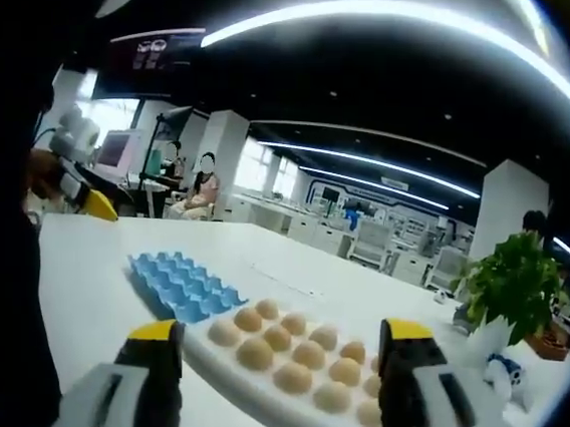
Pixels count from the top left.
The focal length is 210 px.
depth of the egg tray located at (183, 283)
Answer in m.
~0.31 m
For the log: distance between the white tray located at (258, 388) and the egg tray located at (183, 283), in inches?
~9 in
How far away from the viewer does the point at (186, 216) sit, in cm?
~218 cm
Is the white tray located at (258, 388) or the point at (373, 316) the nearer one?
the white tray located at (258, 388)
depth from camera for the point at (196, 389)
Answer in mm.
~154 mm
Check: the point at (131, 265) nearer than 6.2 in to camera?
no
